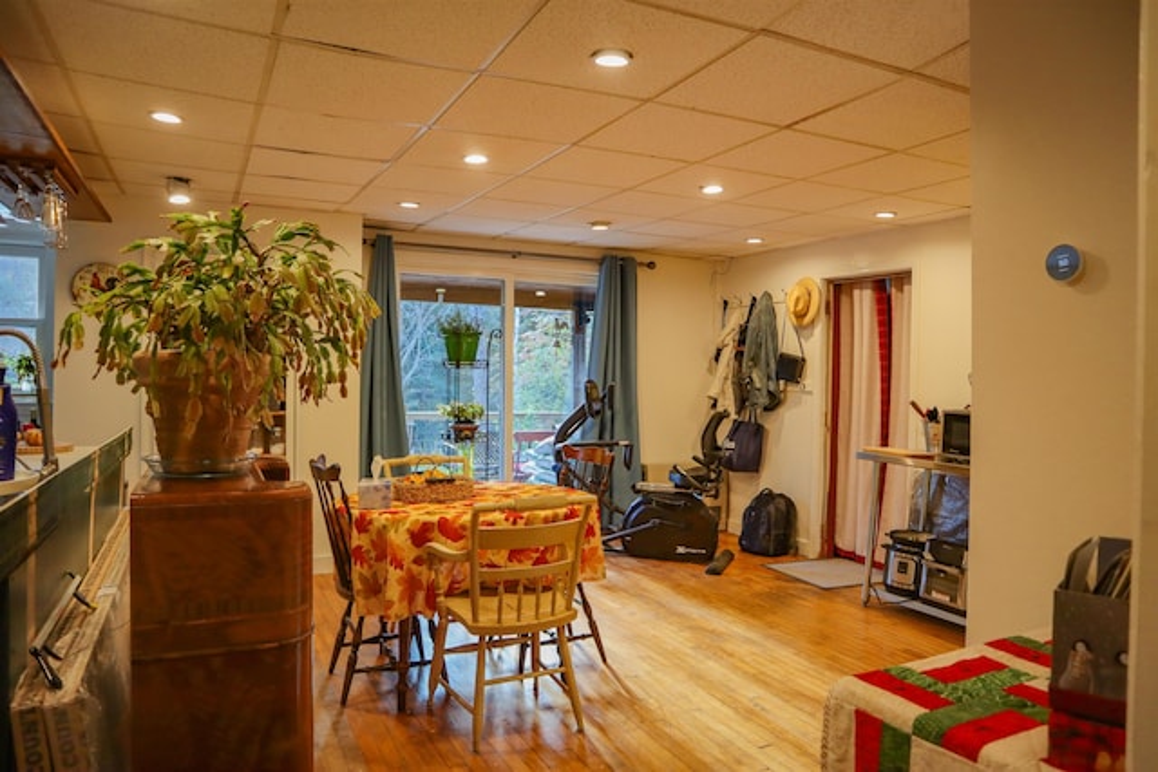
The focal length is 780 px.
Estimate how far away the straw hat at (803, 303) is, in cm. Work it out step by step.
Opposite edges: (803, 277), (803, 329)
True size ≈ 39.3 cm
Size in the image = 329 - 277 = 52 px
Depth = focal length * true size / size in the image = 780 * 39.3 / 52 = 589.5 cm
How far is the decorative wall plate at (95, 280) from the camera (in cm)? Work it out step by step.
Opposite edges: (70, 292), (115, 266)
True size ≈ 30.6 cm
Size in the image = sqrt((115 - 70)^2 + (292 - 266)^2) = 52 px
Depth = focal length * true size / size in the image = 780 * 30.6 / 52 = 459.0 cm
